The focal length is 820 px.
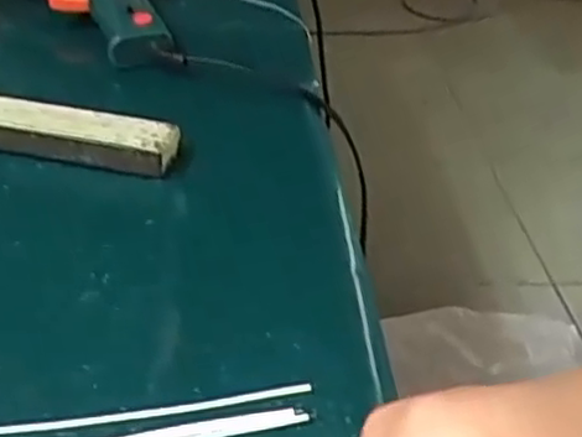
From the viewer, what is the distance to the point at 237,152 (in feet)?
1.42

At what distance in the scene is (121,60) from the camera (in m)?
0.51

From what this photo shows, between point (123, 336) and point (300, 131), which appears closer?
point (123, 336)

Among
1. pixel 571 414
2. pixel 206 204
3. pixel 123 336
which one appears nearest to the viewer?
pixel 571 414

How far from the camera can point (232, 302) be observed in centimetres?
35.7

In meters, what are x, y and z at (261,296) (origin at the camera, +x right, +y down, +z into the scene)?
(-0.013, 0.034, 0.360)

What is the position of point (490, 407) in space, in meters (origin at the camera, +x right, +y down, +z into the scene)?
(0.045, 0.043, 0.188)

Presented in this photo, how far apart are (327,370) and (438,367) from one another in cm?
78.3

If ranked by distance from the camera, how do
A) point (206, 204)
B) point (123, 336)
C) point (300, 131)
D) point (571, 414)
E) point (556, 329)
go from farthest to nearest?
1. point (556, 329)
2. point (300, 131)
3. point (206, 204)
4. point (123, 336)
5. point (571, 414)

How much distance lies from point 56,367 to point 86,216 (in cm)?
10.4

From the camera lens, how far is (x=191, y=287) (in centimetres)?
36.2

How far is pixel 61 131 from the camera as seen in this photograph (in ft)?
1.41

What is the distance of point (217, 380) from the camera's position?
1.047ft

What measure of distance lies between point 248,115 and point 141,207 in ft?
0.30

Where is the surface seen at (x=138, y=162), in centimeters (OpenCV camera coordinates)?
(-7.9, -2.9, 42.3)

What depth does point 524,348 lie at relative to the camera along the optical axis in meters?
1.10

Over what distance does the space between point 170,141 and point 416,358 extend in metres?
0.74

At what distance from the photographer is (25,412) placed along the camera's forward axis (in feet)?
0.99

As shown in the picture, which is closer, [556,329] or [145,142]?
[145,142]

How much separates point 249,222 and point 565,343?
2.774 feet

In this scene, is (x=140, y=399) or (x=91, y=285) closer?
(x=140, y=399)

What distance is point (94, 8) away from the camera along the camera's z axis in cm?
55.1
